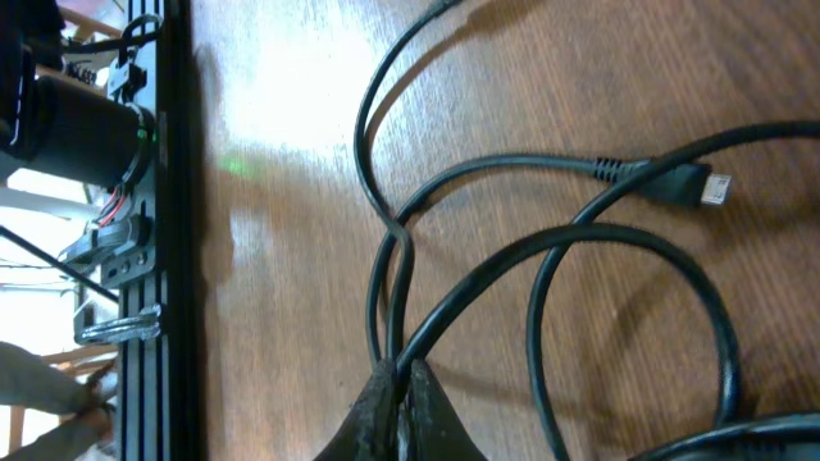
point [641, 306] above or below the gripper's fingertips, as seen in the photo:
above
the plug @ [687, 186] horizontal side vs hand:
right
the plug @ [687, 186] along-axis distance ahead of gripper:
7 cm
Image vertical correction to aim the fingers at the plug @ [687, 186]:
up
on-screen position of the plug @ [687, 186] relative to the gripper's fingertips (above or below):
above
